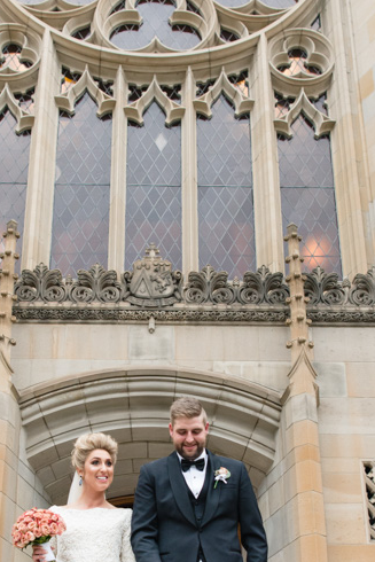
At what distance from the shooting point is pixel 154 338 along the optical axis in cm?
769

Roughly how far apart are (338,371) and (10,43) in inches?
286

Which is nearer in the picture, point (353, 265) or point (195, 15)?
point (353, 265)

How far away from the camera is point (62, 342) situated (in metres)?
7.61

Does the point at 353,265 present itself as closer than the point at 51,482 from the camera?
No

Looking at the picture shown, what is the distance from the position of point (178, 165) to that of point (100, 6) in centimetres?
276

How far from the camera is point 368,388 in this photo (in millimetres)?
7531

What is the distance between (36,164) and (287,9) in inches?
173

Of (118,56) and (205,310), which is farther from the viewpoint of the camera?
(118,56)

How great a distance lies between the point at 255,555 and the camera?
385 cm

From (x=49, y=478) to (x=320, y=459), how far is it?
249cm

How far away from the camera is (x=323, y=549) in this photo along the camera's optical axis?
6.44 meters

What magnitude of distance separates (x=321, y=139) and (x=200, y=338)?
4.85m

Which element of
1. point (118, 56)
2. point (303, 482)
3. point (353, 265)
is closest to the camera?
point (303, 482)

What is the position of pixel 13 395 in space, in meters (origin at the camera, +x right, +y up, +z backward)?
(-1.50, -0.98, -7.13)

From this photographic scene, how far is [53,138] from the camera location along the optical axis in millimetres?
11226

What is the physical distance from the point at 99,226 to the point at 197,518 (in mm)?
6993

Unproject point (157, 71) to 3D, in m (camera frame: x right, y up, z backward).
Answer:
(-0.42, 2.83, -11.94)

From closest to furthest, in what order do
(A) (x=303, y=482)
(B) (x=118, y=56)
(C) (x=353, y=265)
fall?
1. (A) (x=303, y=482)
2. (C) (x=353, y=265)
3. (B) (x=118, y=56)

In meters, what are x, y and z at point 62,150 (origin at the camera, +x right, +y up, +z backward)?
(-1.64, 1.69, -11.28)

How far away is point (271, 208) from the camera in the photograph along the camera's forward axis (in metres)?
10.6

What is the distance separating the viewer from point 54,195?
1081 cm

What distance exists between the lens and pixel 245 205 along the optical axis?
10917 mm
